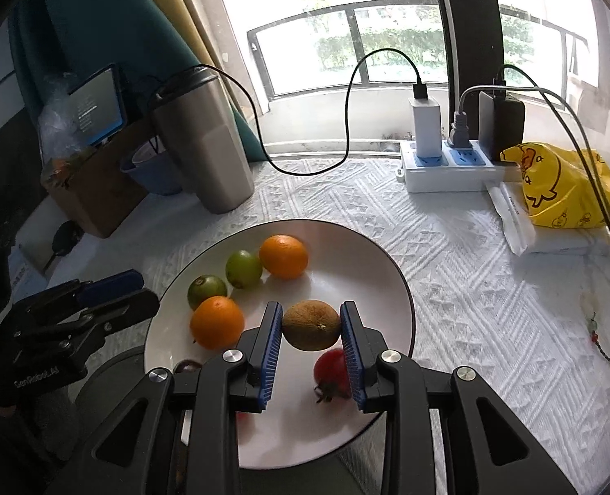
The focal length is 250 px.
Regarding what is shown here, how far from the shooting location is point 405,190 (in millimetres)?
236

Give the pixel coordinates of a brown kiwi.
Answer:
(312,325)

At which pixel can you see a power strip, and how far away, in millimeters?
(445, 170), 203 millimeters

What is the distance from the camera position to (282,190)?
29.0 centimetres

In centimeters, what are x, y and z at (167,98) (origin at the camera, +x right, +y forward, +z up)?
(-13.3, 18.5, 14.2)

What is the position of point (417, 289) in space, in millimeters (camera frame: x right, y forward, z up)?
(76, 159, -29)

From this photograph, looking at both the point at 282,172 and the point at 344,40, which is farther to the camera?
the point at 344,40

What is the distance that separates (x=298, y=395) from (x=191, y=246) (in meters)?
0.20

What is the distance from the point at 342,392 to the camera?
10.3 cm

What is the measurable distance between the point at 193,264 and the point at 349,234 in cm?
12.6

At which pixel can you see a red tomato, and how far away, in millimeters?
(332, 371), 107 millimeters

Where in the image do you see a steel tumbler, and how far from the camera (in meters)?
(204, 139), 0.222 meters

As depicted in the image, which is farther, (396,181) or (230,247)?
(396,181)

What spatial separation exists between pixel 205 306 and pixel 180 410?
0.09 meters

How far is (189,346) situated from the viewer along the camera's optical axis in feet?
0.53

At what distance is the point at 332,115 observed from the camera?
1625mm

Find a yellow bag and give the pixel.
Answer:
(559, 186)

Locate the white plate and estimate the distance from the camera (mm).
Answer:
(379, 269), 152 mm

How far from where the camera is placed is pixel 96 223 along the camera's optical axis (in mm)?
314

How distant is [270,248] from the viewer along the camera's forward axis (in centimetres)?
17.7

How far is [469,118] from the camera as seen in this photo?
207 mm

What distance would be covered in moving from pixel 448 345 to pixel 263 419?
0.383 ft

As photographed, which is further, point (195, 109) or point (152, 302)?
point (195, 109)
